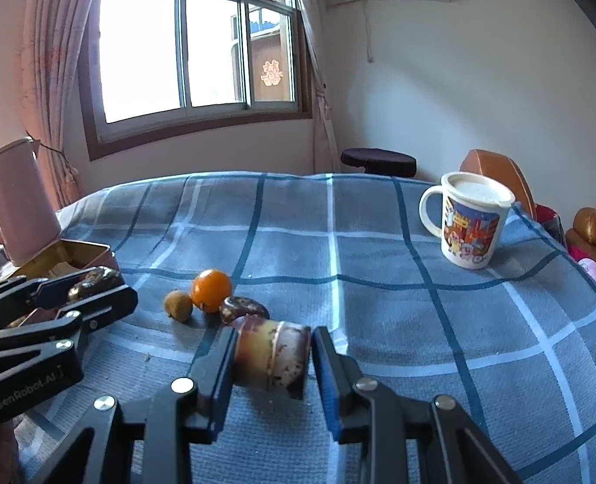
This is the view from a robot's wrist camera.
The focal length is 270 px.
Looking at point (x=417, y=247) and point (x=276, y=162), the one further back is point (x=276, y=162).
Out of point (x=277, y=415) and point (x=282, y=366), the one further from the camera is point (x=277, y=415).
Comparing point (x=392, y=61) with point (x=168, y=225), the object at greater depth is point (x=392, y=61).
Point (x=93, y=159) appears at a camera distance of 90.5cm.
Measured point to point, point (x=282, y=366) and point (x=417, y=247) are 28.7cm apart.
